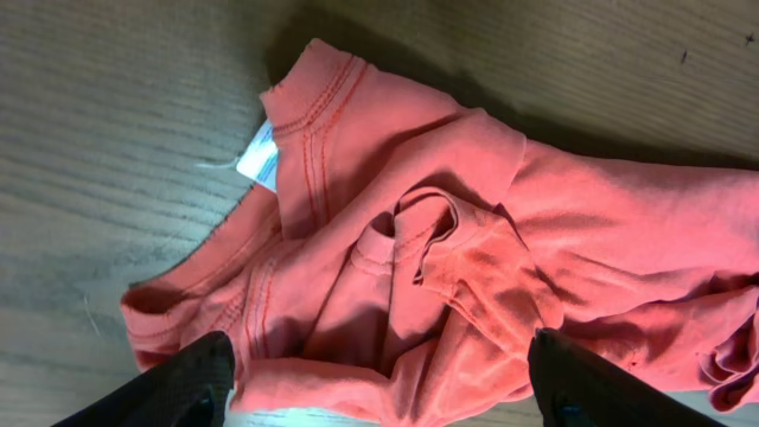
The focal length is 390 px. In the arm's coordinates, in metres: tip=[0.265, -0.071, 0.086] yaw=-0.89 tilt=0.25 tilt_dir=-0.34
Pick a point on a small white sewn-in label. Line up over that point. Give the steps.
Small white sewn-in label: pixel (256, 165)
Going straight down, the gripper lands at: (344, 242)
Error right in the image ≈ -0.034 m
Error up in the image ≈ 0.028 m
Image right, in the arm's axes = (cos(yaw), sin(yaw)) = (cos(-0.89), sin(-0.89)) = (0.629, -0.777)
Image up, in the arm's axes = (-sin(yaw), cos(yaw)) = (0.777, 0.629)
Move = error right * image right + error up * image up = -0.034 * (0.629, -0.777) + 0.028 * (0.777, 0.629) = (0.000, 0.044) m
Goal = tip + move = (0.265, -0.071) + (0.000, 0.044) = (0.265, -0.027) m
Distance to move = sqrt(0.000^2 + 0.044^2) = 0.044 m
Already lined up (within 0.02 m)? 0.044 >= 0.02, so no
